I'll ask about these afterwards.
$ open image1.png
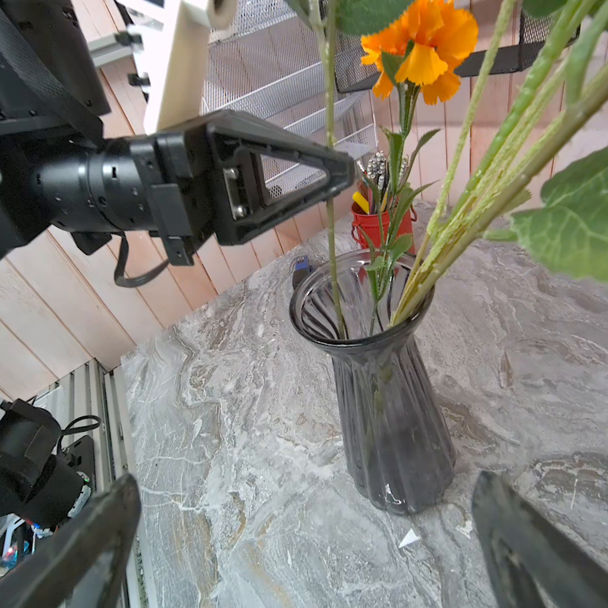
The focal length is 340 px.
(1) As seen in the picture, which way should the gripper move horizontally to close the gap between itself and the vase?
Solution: right
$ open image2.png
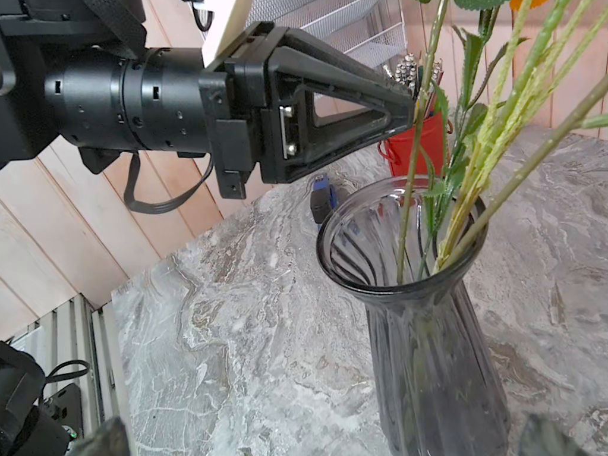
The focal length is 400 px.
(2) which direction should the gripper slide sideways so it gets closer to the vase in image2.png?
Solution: right
